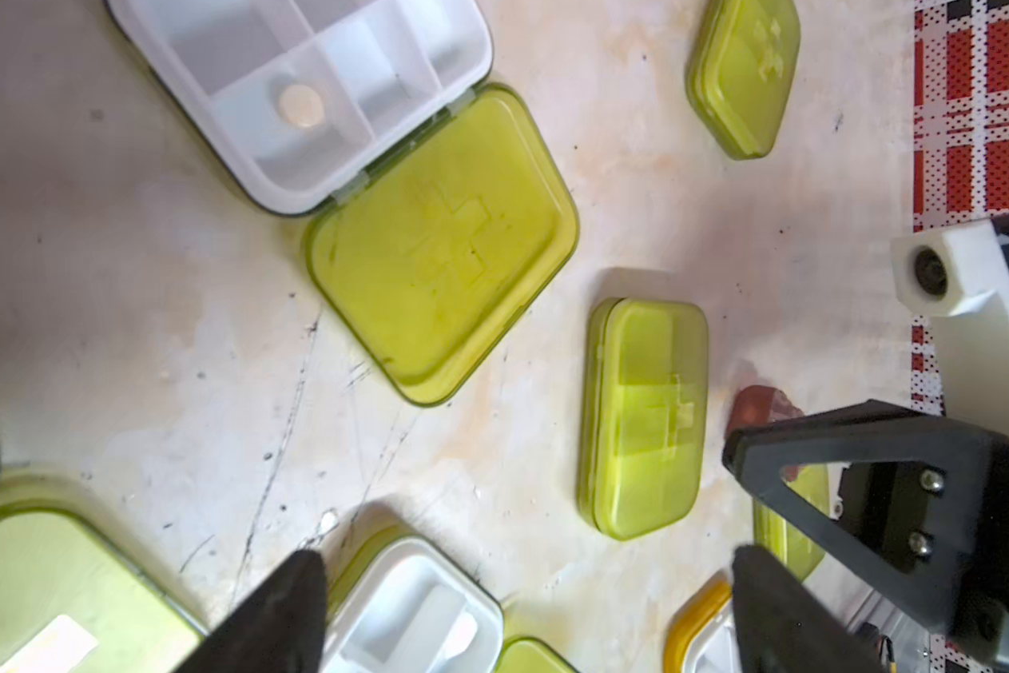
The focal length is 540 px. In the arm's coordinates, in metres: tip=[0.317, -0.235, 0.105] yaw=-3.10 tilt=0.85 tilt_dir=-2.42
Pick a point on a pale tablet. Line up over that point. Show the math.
Pale tablet: at (302, 105)
Where the gripper would land: (321, 453)
Gap right in the picture ≈ -0.011 m
Gap up in the picture ≈ 0.096 m
Picture right, in the arm's axes = (cos(yaw), sin(yaw)) = (cos(-3.10), sin(-3.10)) = (-0.999, -0.042)
Picture up, in the arm's axes = (-sin(yaw), cos(yaw)) = (0.042, -0.999)
Move = gap right * picture right + gap up * picture up = -0.011 * (-0.999, -0.042) + 0.096 * (0.042, -0.999) = (0.015, -0.095) m
New position = tip + move = (0.317, -0.235) + (0.015, -0.095) = (0.332, -0.330) m
Length of the move = sqrt(0.015^2 + (-0.095)^2) = 0.096 m
Lined up before the move (within 0.02 m)? 0.096 >= 0.02, so no
